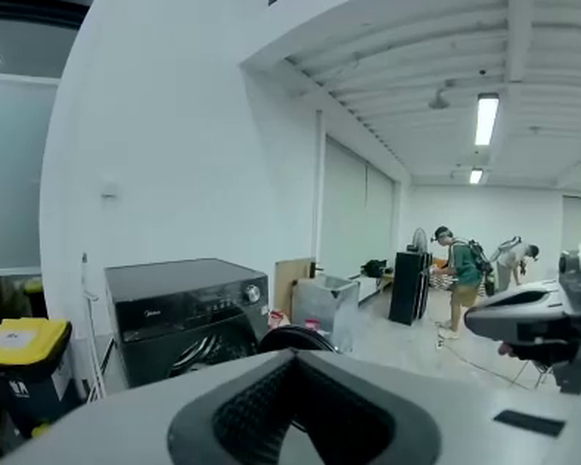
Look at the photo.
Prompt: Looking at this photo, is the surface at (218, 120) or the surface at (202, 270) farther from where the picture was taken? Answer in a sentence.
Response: It would be the surface at (218, 120).

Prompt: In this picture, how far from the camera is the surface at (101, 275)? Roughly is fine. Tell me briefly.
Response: Depth: 101 centimetres.

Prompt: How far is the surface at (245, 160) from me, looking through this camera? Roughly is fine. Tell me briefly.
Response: 173 centimetres or so.

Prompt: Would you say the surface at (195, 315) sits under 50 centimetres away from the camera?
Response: nope

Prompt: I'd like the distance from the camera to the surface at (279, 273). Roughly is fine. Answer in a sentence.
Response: The depth is 210 centimetres.

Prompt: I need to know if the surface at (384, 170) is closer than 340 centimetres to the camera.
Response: nope

